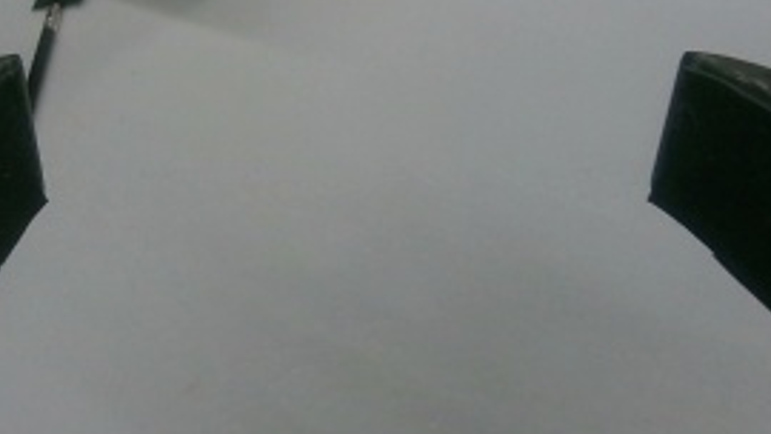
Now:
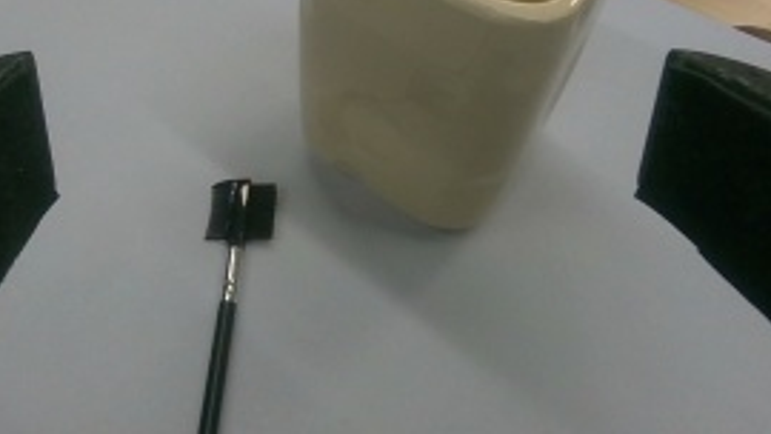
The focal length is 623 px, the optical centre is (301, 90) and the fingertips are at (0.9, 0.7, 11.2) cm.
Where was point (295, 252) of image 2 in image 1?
[101, 8]
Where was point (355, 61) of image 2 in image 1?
out of view
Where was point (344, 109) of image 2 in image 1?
out of view
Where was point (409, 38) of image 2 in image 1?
out of view
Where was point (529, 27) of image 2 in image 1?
out of view
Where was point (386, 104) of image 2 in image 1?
out of view
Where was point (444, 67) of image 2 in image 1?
out of view
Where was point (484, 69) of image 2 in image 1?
out of view
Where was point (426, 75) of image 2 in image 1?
out of view
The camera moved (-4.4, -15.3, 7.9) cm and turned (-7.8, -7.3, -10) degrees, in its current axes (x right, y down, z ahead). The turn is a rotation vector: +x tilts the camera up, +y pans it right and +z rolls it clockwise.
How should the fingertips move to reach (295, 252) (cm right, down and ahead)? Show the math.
Match in image 1: (101, 8)
Lens distortion: small
With the camera's turn undone = (101, 8) rotated by (7.8, 7.3, 10) degrees = (205, -103)
Disparity in y = -103 − 252 = -355 px
Pixels from centre = -103 − 90 = -193 px
Depth = (focal length × move down − pixels from centre × move ahead) / disparity = (623 × (-15.3) − (-193) × 7.9) / (-355) = (-9531.9 − (-1524.7)) / (-355) = -8007.2 / (-355) = 22.6 cm
Right of the camera = (x − centre x) × depth / focal length = (295 − 301) × 22.6 / 623 = -0.2 cm
Down from the camera = (y − centre y) × depth / focal length = (252 − 90) × 22.6 / 623 = 5.9 cm
Offset = (right, down, depth) − fingertips = (-0.2, 5.9, 22.6) − (0.9, 0.7, 11.2) = (-1.1, 5.2, 11.4) cm
Between the fingers? no
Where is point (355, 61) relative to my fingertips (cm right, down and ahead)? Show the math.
Match in image 1: out of view, so can't triangulate
Depth by eye ≈ 18.8 cm
Right of the camera = (x − centre x) × depth / focal length = (355 − 301) × 18.8 / 623 = 1.6 cm
Down from the camera = (y − centre y) × depth / focal length = (61 − 90) × 18.8 / 623 = -0.9 cm
Offset = (right, down, depth) − fingertips = (1.6, -0.9, 18.8) − (0.9, 0.7, 11.2) = (0.7, -1.6, 7.6) cm
Between the fingers? no
